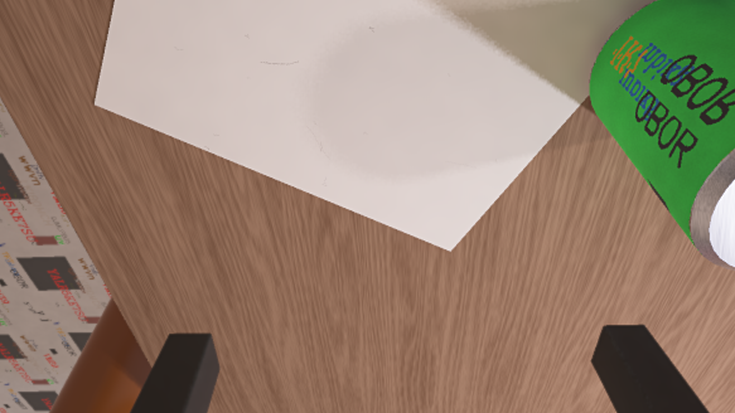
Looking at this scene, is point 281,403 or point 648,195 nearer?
point 648,195

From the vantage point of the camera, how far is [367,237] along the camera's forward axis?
319mm

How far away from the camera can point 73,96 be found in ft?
0.847

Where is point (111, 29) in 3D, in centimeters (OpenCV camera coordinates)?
(-12.3, -8.5, 23.6)

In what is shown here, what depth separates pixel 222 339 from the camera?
38.8 cm

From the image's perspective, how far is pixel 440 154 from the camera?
10.95 inches

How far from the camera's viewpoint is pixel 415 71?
24.7 cm

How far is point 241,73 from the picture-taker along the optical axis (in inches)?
9.80

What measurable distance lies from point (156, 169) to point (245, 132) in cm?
6.1

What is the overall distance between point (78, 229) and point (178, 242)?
0.063 metres

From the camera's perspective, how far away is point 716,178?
157 millimetres

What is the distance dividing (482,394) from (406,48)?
0.324m

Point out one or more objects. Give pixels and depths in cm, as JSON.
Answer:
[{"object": "can", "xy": [696, 117], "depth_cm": 16.9}]

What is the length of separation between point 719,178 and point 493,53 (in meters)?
0.119

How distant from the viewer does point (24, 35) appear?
23.8 centimetres

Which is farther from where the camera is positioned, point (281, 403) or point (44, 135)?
point (281, 403)

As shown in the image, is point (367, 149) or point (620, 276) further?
point (620, 276)

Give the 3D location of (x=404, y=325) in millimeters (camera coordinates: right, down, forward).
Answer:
(28, 91, 375)
